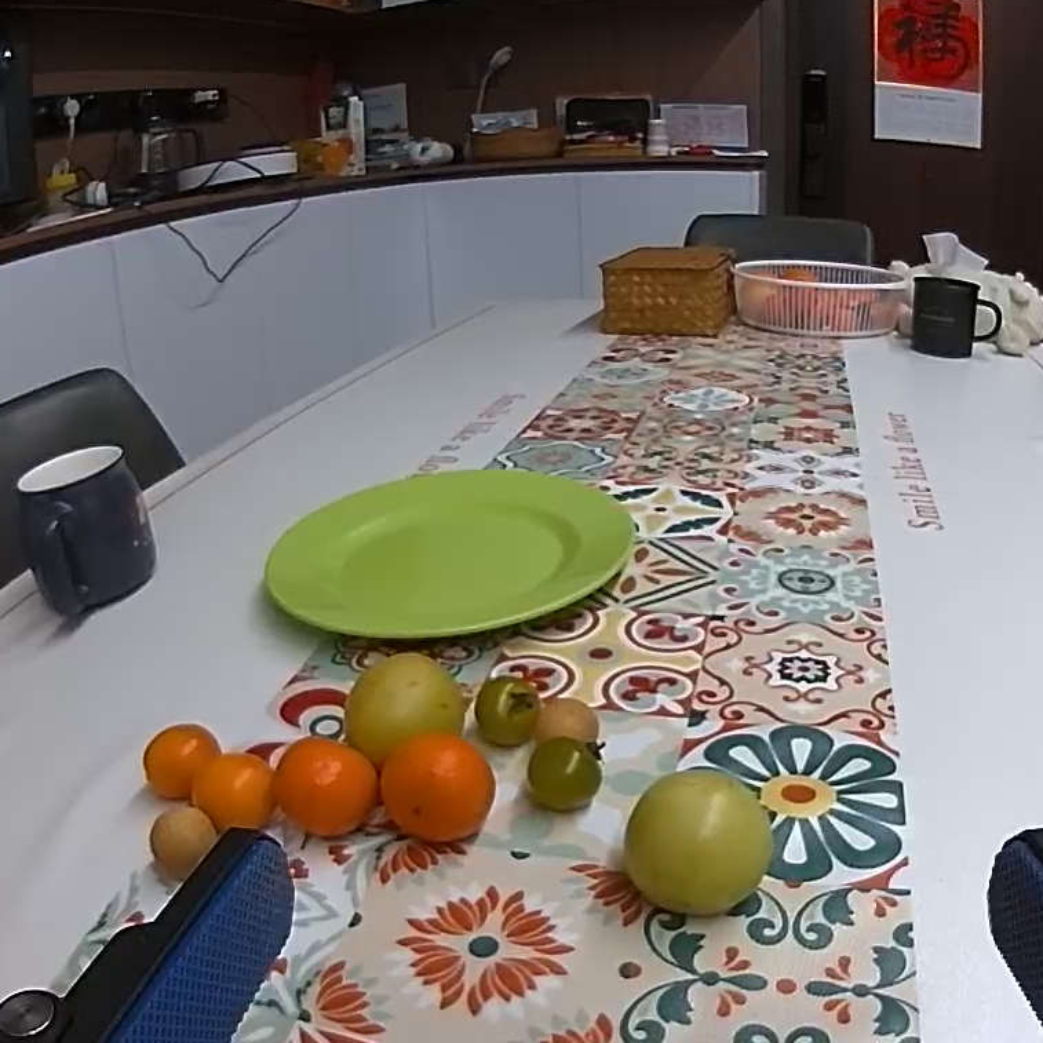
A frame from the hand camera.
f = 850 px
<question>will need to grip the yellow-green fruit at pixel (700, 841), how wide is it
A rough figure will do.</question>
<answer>5cm.</answer>
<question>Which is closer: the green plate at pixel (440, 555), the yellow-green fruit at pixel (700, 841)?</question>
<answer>The yellow-green fruit.</answer>
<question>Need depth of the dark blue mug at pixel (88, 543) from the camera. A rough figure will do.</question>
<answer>45cm.</answer>
